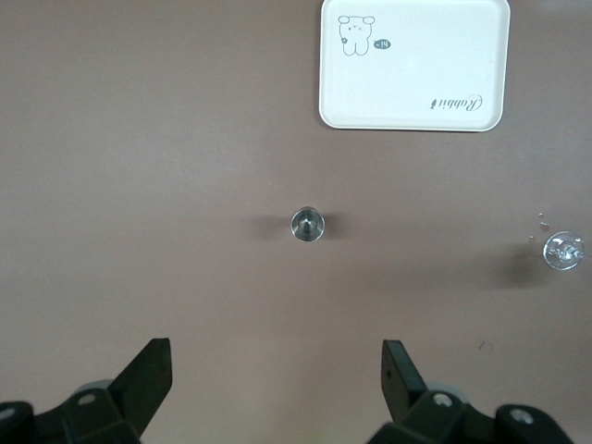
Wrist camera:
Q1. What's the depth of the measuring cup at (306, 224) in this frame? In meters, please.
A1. 0.616 m

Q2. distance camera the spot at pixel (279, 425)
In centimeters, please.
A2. 67.2 cm

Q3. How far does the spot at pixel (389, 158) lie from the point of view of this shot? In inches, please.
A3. 24.3 in

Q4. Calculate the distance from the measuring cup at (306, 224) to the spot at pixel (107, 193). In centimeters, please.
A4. 35.2 cm

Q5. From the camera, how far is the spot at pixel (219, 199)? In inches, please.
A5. 24.6 in

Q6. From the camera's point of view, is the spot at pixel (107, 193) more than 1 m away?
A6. No

